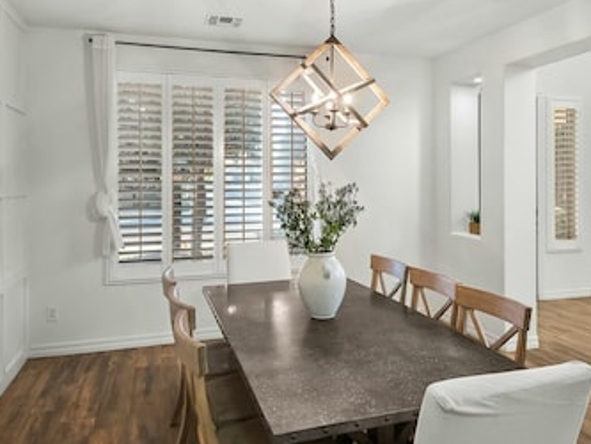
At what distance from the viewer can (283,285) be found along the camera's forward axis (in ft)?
11.7

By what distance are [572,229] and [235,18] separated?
189 inches

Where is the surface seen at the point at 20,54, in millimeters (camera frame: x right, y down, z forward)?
(-2184, -1354, 4237)

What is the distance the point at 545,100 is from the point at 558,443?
18.7 ft

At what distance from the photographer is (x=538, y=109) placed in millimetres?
6157

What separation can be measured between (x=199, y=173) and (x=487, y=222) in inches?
103

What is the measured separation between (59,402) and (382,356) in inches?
98.7

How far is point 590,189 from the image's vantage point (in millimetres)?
6546

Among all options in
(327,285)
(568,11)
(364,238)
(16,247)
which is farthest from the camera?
(364,238)

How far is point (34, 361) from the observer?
448 centimetres

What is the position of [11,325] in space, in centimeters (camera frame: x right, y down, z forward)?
(-205, 73, 406)

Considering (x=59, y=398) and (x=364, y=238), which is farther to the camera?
(x=364, y=238)

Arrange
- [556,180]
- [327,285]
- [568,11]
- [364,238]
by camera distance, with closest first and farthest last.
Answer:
[327,285]
[568,11]
[364,238]
[556,180]

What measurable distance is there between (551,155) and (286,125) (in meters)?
3.39

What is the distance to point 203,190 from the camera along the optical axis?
190 inches

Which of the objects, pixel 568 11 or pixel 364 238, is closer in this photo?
pixel 568 11

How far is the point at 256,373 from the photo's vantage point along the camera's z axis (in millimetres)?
1968

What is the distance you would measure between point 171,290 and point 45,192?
2449mm

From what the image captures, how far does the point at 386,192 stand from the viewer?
5321 mm

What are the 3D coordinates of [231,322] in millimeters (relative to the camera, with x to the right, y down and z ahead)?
(-302, 478, 2643)

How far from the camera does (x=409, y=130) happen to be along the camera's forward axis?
210 inches

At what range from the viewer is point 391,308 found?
2865mm

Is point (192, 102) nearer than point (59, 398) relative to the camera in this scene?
No
